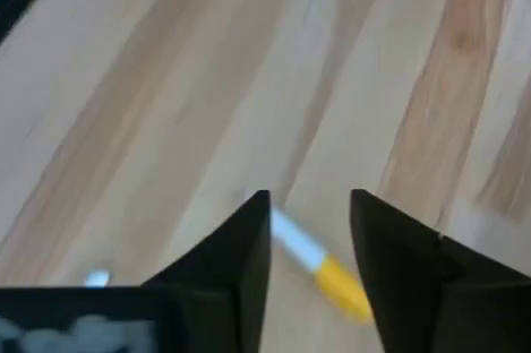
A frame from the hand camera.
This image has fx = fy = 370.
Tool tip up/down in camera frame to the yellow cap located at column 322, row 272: down
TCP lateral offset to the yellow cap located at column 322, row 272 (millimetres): 9 right
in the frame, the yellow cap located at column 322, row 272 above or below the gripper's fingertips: below
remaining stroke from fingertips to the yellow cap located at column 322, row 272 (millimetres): 51
